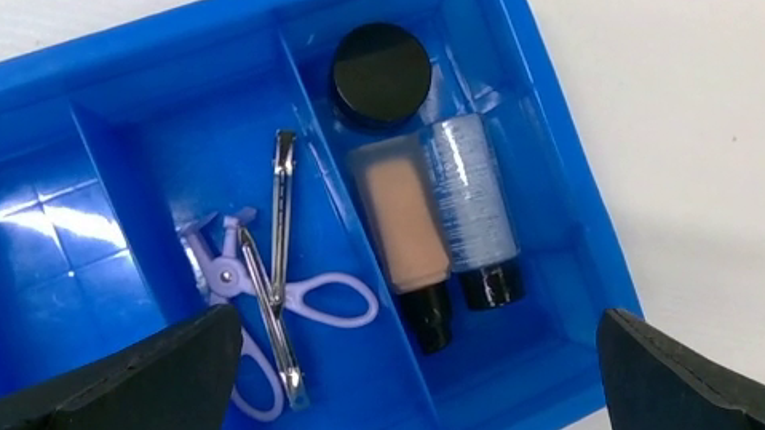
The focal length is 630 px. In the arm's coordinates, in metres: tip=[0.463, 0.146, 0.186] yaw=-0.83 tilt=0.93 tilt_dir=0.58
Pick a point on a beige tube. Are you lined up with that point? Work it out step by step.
Beige tube: pixel (400, 232)
Going straight down, the gripper lands at: (365, 295)
Offset right in the picture ≈ 0.015 m
Offset up in the picture ≈ 0.028 m
Picture right, in the arm's axes = (cos(yaw), sin(yaw)) = (cos(-0.83), sin(-0.83)) = (0.675, -0.738)
Picture up, in the arm's axes = (-sin(yaw), cos(yaw)) = (0.738, 0.675)
Move = offset right * picture right + offset up * picture up = 0.015 * (0.675, -0.738) + 0.028 * (0.738, 0.675) = (0.031, 0.008) m
Target = tip + move = (0.463, 0.146) + (0.031, 0.008) = (0.494, 0.154) m
Distance to move = sqrt(0.031^2 + 0.008^2) = 0.032 m
Lined up (within 0.02 m)? 0.032 >= 0.02, so no
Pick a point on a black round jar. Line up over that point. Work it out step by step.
Black round jar: pixel (382, 72)
Going straight down, the gripper lands at: (365, 295)
Offset right in the picture ≈ 0.005 m
Offset up in the picture ≈ 0.099 m
Picture right, in the arm's axes = (cos(yaw), sin(yaw)) = (cos(-0.83), sin(-0.83)) = (0.675, -0.738)
Picture up, in the arm's axes = (-sin(yaw), cos(yaw)) = (0.738, 0.675)
Move = offset right * picture right + offset up * picture up = 0.005 * (0.675, -0.738) + 0.099 * (0.738, 0.675) = (0.076, 0.063) m
Target = tip + move = (0.463, 0.146) + (0.076, 0.063) = (0.539, 0.209) m
Distance to move = sqrt(0.076^2 + 0.063^2) = 0.099 m
Lined up before the move (within 0.02 m)? 0.099 >= 0.02, so no
